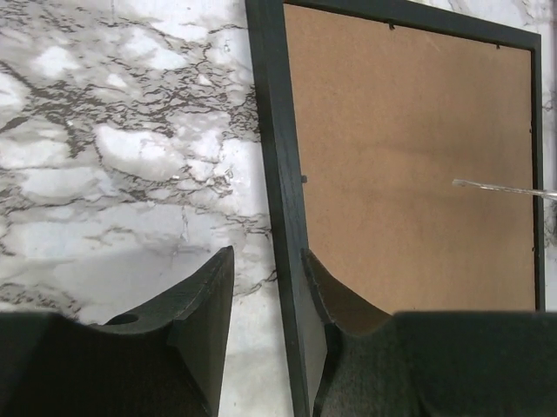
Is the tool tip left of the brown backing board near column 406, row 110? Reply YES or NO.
YES
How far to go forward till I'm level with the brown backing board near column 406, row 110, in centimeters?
13.2
